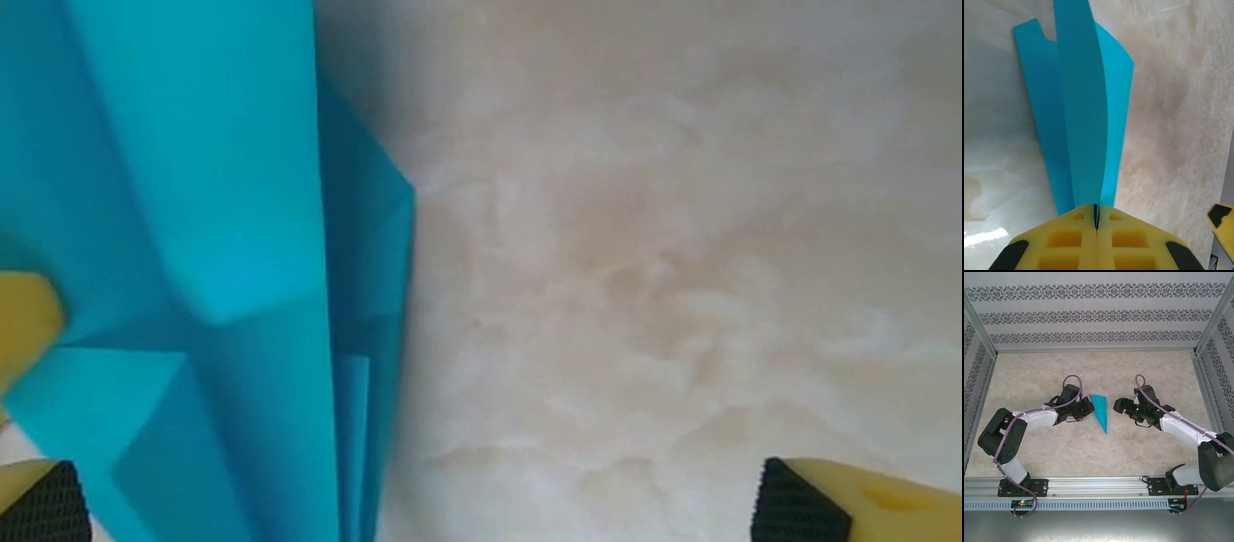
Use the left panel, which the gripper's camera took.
The gripper's remaining advance to be level with the paper plane at (200, 285) is 10 cm.
The arm's lateral step to align the jaws with the paper plane at (200, 285) is 5 cm to the left.
